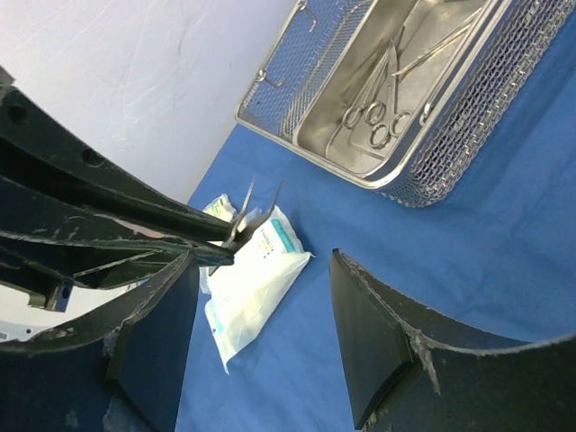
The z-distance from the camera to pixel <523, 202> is 0.264 m.
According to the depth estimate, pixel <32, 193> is 0.145 m from the camera.
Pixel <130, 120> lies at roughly 0.714 m from the camera.
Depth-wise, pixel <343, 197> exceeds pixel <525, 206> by 0.140 m.
